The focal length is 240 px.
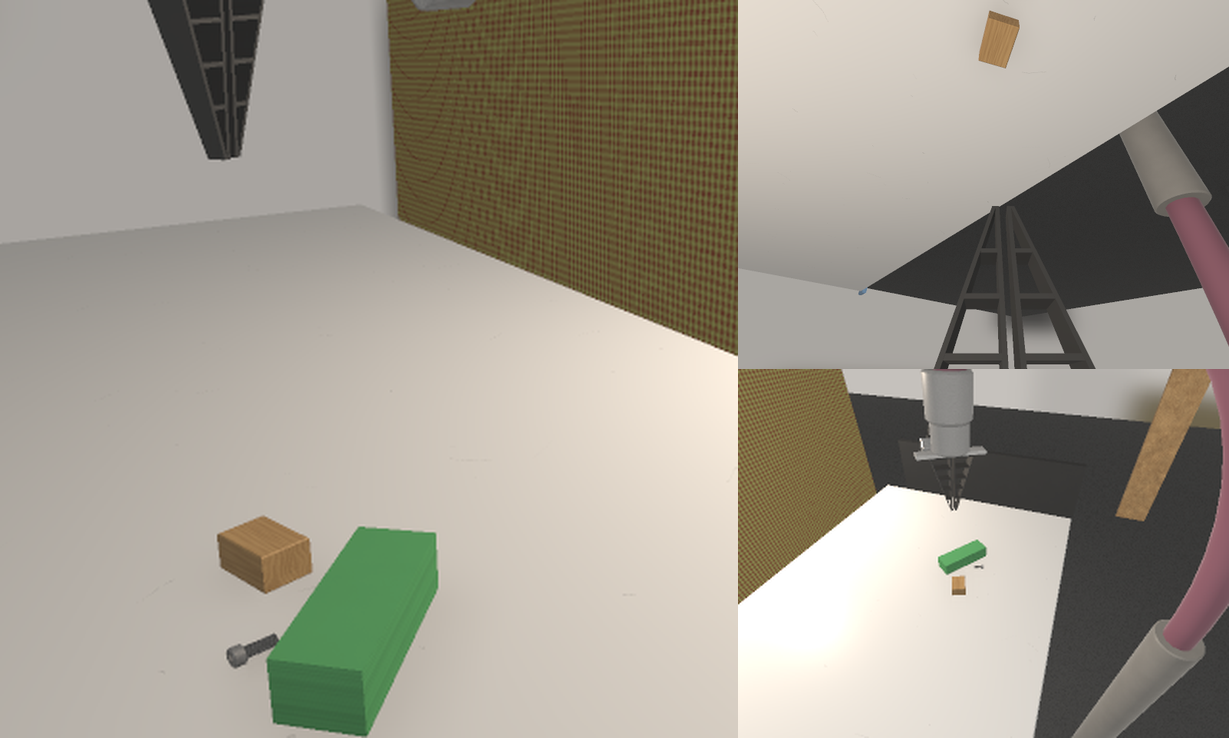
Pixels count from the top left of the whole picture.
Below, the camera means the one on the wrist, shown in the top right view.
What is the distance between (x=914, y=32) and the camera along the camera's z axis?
0.839ft

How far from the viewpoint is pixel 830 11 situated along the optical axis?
0.244 m

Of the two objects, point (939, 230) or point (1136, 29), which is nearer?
point (1136, 29)

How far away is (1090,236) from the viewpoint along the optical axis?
2255mm

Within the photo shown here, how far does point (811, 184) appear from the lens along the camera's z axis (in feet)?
1.571

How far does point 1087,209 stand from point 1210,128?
880 mm

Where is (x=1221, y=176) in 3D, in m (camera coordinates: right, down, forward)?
(1.498, -0.051, 1.532)

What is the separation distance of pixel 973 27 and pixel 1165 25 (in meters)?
0.193

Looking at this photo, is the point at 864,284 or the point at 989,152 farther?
the point at 864,284

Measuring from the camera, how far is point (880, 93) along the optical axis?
0.314 m

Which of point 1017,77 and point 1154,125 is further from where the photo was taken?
point 1154,125

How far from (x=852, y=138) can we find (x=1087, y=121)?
1.152 ft

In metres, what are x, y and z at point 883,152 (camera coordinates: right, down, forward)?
(-0.165, -0.054, 0.400)

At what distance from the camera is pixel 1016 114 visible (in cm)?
33.3

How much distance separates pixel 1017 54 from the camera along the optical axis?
26.9cm

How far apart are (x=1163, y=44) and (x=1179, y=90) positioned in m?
0.072

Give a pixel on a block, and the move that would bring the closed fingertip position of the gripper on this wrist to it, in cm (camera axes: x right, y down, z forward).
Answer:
(998, 39), offset (0.5, -15.6, 11.6)

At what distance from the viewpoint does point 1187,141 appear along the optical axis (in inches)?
51.94
